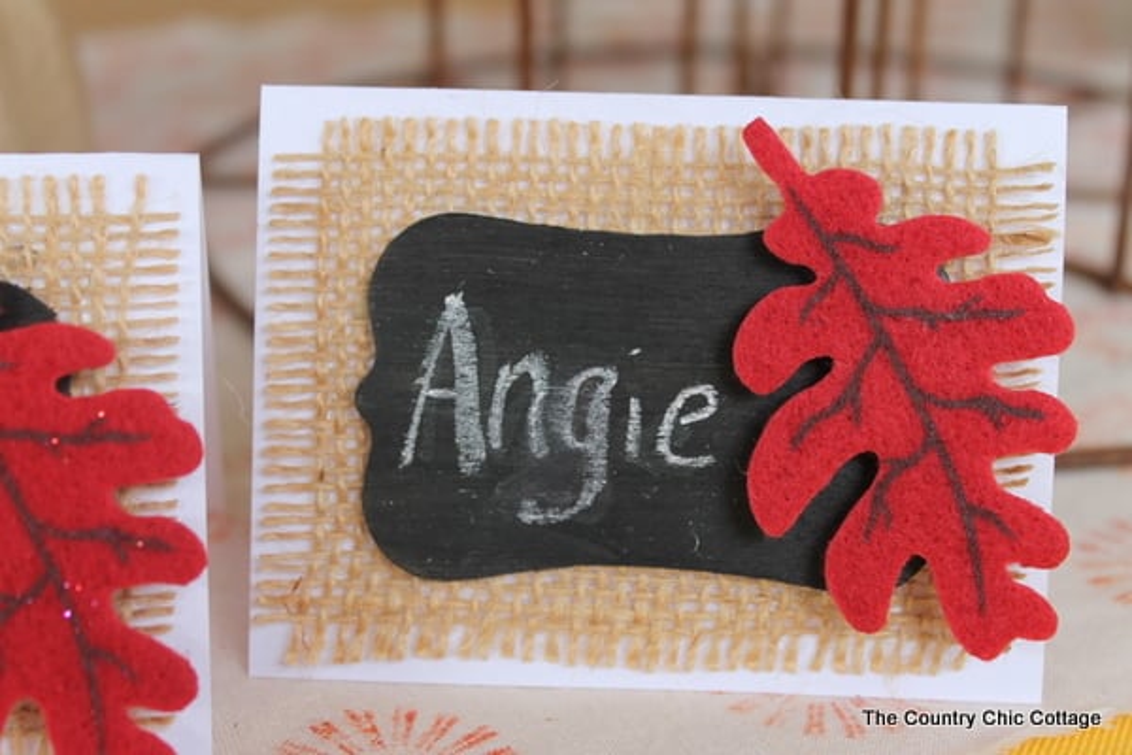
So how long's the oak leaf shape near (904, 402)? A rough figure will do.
I'd put the oak leaf shape near (904, 402) at 64 mm.
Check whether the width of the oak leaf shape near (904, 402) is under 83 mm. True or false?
True
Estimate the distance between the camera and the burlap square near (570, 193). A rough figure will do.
Depth: 242 mm.
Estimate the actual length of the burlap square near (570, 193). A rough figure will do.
Around 94 mm, longest side.
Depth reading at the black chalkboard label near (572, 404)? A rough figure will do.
239 mm.
